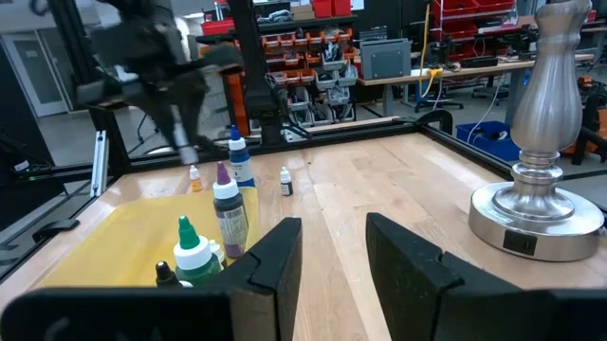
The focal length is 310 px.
The range from the camera to the surface at (348, 68) is 2.28m.
The turned stem at (555, 86) lies at a distance from the surface at (348, 68) of about 2.11m.
The depth of the surface at (347, 52) exceeds that of the surface at (212, 230) by 1.85m.
In the depth comparison of the turned stem at (555, 86) and the surface at (588, 46), the closer one is the turned stem at (555, 86).
The camera sees the surface at (351, 48) at a depth of 2.27m.
Seen from the camera, the surface at (21, 46) lies at a depth of 3.87m.
The camera is separated from the surface at (109, 315) by 0.03m.
The estimated distance from the surface at (351, 48) to the surface at (588, 46) is 3.30m.
